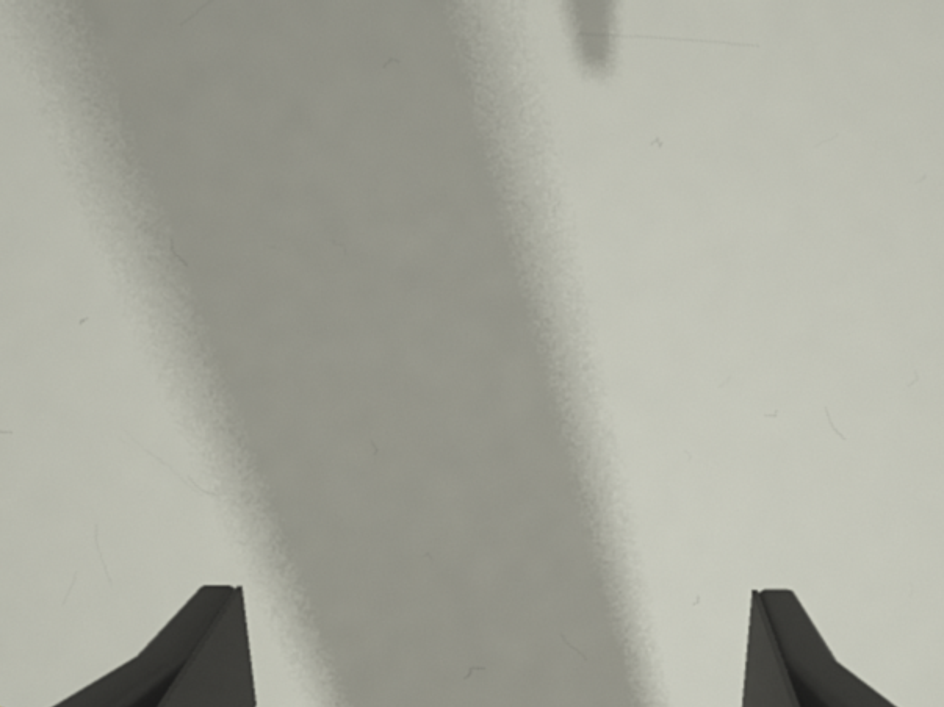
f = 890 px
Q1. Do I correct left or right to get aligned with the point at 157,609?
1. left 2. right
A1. 1. left

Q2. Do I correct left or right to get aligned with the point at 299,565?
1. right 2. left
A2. 2. left

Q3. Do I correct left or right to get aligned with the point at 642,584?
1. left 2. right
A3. 2. right

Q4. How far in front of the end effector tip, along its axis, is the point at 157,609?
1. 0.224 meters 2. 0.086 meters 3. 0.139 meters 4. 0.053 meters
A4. 2. 0.086 meters

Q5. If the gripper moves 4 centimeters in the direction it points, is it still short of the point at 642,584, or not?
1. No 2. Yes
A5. 2. Yes

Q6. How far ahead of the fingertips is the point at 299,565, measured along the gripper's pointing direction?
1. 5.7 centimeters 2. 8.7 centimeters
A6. 2. 8.7 centimeters

